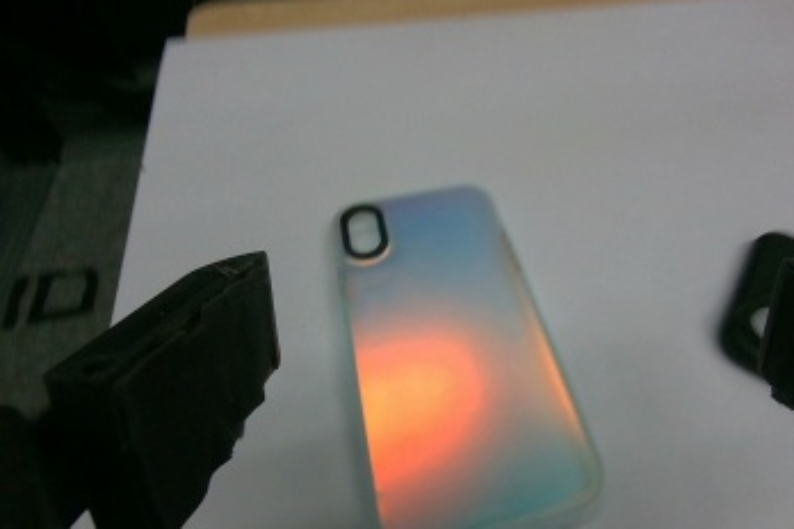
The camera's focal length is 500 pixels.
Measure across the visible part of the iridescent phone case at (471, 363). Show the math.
Actual span: about 7.4 cm
Edge pixels: (359, 382), (550, 350)
Apparent span = sqrt((550 - 359)^2 + (382 - 350)^2) = 194 px
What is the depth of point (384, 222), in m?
0.23
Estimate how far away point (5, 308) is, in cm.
89.9
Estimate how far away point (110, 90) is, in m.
1.15
